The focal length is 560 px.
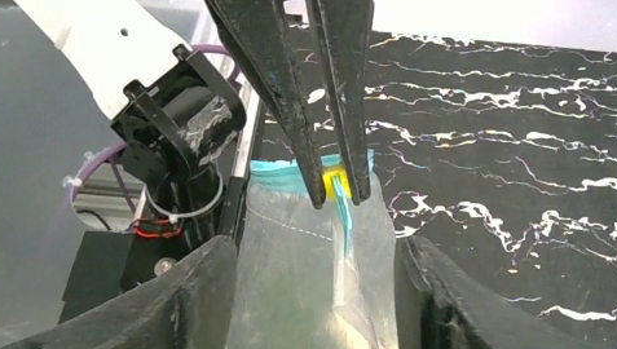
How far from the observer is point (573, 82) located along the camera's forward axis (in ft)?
2.030

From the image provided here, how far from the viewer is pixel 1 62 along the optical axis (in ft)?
2.003

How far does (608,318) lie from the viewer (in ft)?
1.465

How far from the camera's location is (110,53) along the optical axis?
0.383m

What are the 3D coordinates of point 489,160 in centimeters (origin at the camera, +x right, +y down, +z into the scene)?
(18.0, -1.4, 54.6)

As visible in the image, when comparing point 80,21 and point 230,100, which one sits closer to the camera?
point 80,21

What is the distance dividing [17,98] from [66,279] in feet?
0.730

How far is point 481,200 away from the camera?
517 millimetres

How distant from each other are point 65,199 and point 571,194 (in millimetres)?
467

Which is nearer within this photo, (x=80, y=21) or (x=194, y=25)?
(x=80, y=21)

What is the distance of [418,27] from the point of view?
66.4cm

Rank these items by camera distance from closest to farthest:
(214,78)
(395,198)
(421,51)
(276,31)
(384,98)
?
(276,31) < (214,78) < (395,198) < (384,98) < (421,51)

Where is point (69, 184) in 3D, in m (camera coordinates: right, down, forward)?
(-0.215, 0.009, 0.518)

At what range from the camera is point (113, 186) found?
1.690 feet

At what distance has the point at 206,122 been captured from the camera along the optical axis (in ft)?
1.311

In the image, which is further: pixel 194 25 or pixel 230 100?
pixel 194 25

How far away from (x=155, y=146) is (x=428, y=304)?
1.067 feet

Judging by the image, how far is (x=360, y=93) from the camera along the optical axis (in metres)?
0.165

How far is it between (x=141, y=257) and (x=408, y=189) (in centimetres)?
24.3

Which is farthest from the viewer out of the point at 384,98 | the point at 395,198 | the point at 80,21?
the point at 384,98

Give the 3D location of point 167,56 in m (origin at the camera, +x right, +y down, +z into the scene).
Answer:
(-0.097, -0.082, 0.398)

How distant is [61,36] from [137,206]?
167 mm

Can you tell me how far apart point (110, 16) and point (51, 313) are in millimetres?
231
